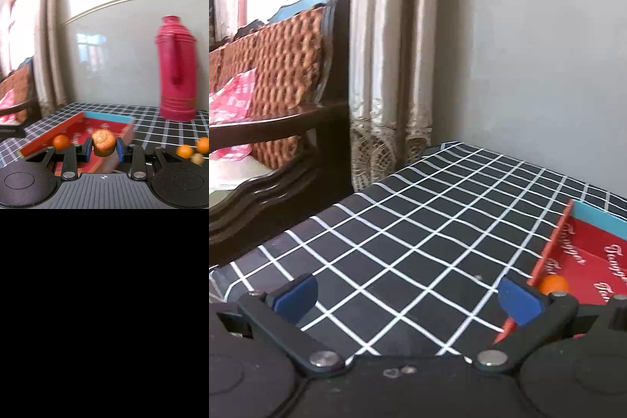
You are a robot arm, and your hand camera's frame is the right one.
sensor-to-orange fruit at pixel (554, 283) distance:
0.216 m
depth of the dark wooden armchair at pixel (236, 133):
0.472 m
depth at the red tray at pixel (619, 267):
0.286 m
distance from camera to the red-and-white checked cloth at pixel (209, 106):
0.849 m
point (292, 272)/point (287, 206) closer to camera:
Point (292, 272)
depth diff point (472, 302) - point (572, 325):
0.168 m
measured depth of point (420, 116):
0.626 m
